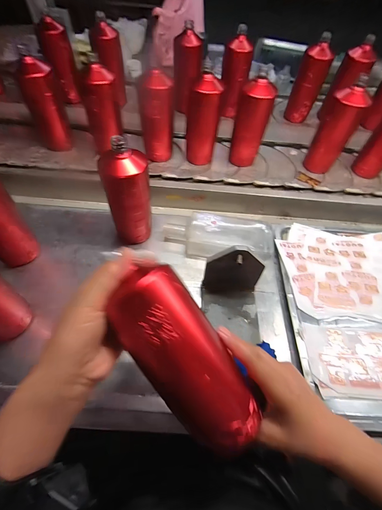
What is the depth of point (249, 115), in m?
0.548
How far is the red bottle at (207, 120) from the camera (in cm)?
58.1
